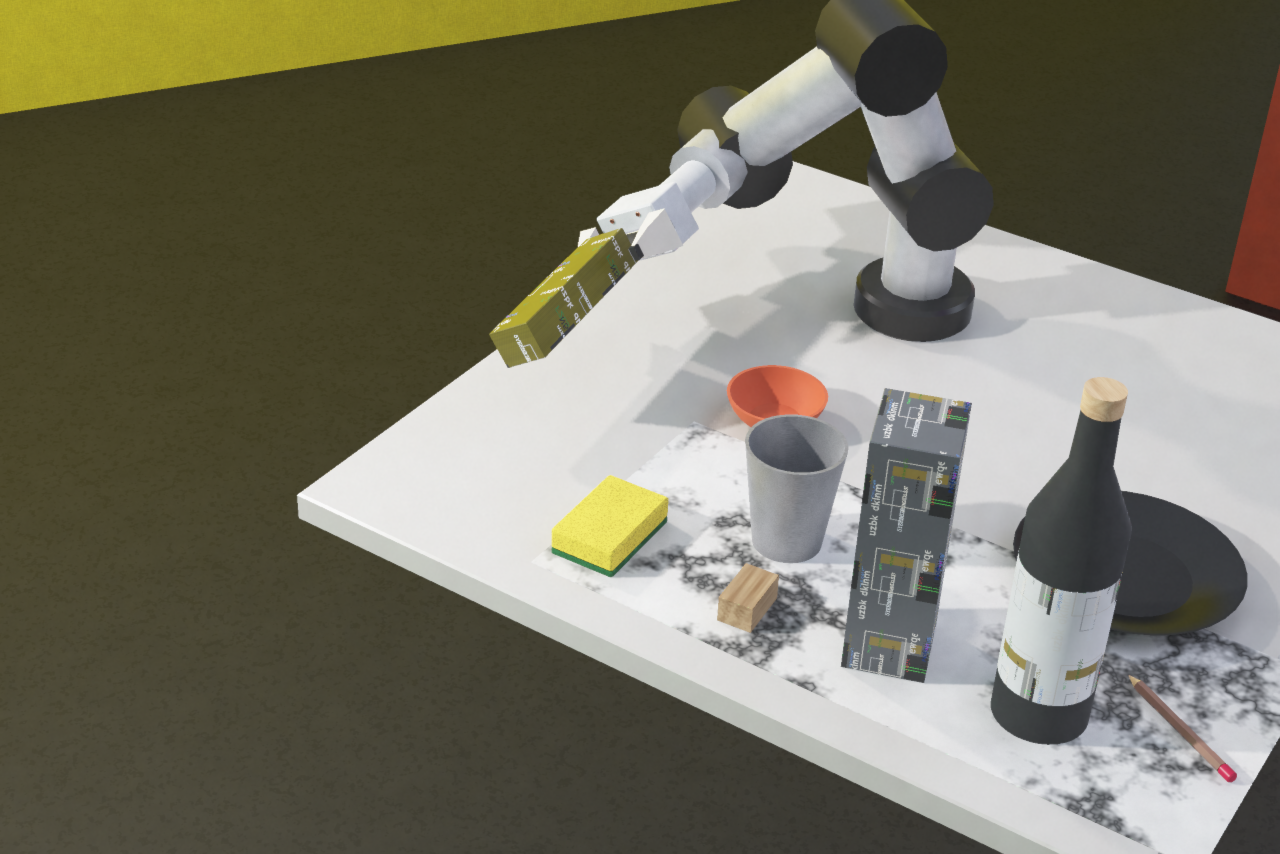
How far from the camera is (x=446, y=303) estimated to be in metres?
3.69

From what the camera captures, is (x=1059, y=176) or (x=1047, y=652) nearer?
(x=1047, y=652)

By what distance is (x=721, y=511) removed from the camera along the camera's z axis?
1.76 metres

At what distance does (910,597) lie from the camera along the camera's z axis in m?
1.55

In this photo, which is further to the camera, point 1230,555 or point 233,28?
point 233,28

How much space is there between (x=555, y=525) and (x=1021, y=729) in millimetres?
420

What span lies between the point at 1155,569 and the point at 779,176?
1.896 feet

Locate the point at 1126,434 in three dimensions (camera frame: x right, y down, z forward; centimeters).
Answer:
(45.3, 0.7, 188.5)

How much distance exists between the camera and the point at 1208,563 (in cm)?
171.3

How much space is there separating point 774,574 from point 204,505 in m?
1.71

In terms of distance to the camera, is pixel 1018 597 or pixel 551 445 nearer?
pixel 1018 597

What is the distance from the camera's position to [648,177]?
13.509 feet

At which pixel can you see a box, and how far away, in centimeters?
[904, 533], 151.5 centimeters

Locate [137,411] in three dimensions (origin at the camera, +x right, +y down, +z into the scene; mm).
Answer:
(-837, -26, 3376)

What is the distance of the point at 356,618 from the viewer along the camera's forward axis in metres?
2.97

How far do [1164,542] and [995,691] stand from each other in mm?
278

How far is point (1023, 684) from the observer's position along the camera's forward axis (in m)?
1.52

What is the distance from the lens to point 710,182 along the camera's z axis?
1998 mm

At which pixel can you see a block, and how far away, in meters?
(747, 597), 1.630 meters
